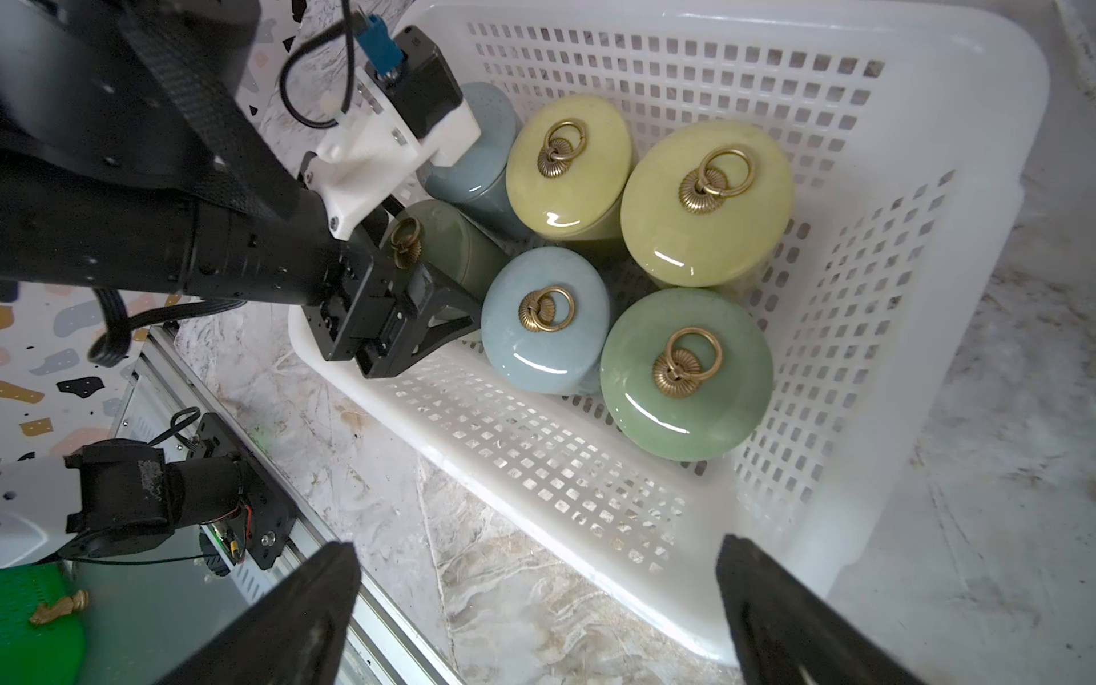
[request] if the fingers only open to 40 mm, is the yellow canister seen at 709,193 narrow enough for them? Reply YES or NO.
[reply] NO.
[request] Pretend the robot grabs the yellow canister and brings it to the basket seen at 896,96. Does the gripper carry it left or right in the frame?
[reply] Right.
